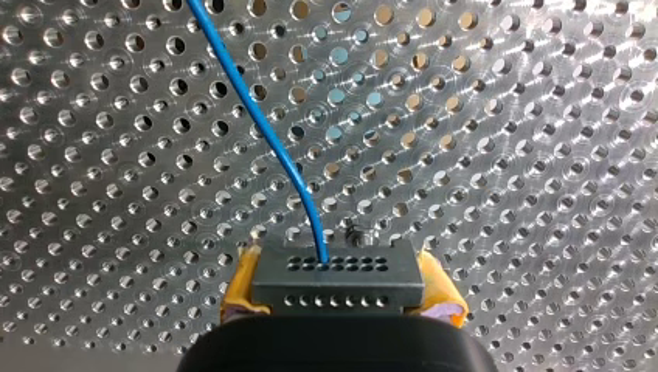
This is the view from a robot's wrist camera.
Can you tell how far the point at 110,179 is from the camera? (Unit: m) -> 0.261
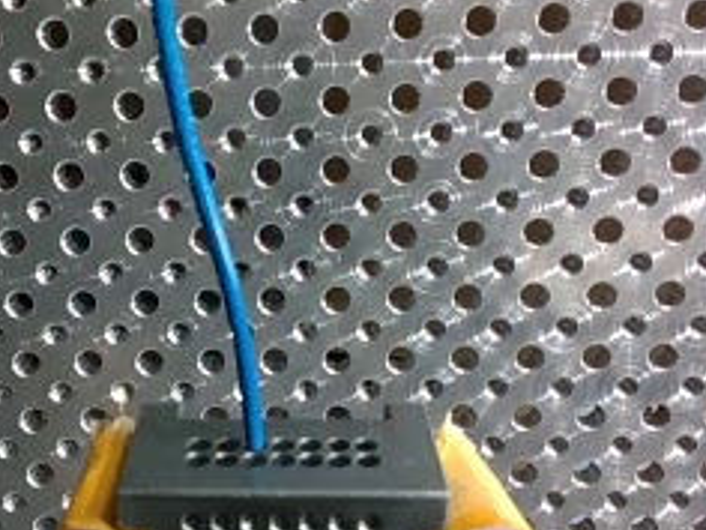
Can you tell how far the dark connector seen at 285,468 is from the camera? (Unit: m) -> 0.111
